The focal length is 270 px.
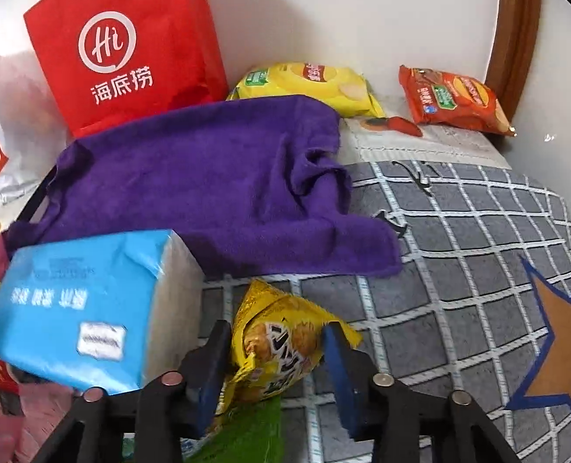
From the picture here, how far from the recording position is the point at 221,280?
16.9 cm

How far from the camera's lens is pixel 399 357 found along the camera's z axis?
5.10 inches

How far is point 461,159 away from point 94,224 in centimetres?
39.5

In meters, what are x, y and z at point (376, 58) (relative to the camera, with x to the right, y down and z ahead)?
(0.141, -0.274, 0.340)

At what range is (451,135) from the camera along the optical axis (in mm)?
301

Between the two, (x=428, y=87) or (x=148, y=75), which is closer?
(x=148, y=75)

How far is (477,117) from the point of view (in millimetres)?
297

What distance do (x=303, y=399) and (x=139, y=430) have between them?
9.9 centimetres

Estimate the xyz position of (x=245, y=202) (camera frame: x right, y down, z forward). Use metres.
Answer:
(-0.031, -0.022, 0.204)

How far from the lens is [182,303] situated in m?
0.128

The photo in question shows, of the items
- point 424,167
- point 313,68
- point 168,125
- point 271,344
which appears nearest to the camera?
point 271,344

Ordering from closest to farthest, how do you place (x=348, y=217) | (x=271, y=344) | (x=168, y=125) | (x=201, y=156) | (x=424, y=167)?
1. (x=271, y=344)
2. (x=348, y=217)
3. (x=424, y=167)
4. (x=201, y=156)
5. (x=168, y=125)

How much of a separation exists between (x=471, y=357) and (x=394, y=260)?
0.270ft

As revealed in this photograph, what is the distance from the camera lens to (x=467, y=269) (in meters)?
0.162

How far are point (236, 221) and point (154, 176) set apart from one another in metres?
0.125

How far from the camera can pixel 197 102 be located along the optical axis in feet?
0.938

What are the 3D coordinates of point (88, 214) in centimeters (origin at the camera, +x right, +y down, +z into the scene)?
(-20.2, -2.3, 22.4)

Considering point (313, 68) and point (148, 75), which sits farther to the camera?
point (313, 68)

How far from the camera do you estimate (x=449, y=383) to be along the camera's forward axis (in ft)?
0.373

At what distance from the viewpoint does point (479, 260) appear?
16.6 centimetres

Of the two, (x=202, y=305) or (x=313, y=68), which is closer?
(x=202, y=305)

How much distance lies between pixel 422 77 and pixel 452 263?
0.303 m

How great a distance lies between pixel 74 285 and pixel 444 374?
0.207 metres
